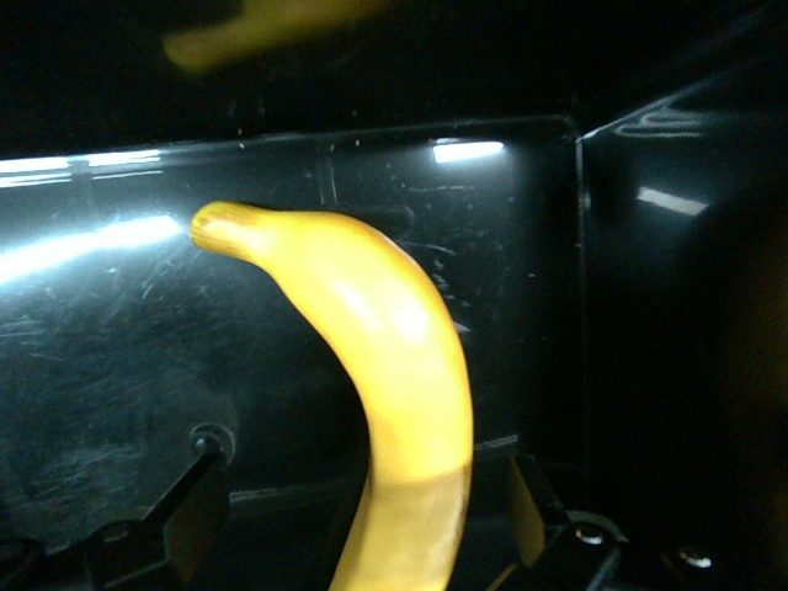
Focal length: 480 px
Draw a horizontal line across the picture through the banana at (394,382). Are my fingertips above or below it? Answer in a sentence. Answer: The fingertips appear below the banana at (394,382) in the picture.
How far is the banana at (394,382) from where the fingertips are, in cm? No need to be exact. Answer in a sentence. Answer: The distance separating the banana at (394,382) from the fingertips is 5cm.
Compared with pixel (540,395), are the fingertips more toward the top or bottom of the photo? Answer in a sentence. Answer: The fingertips are closer to the bottom edge than pixel (540,395).
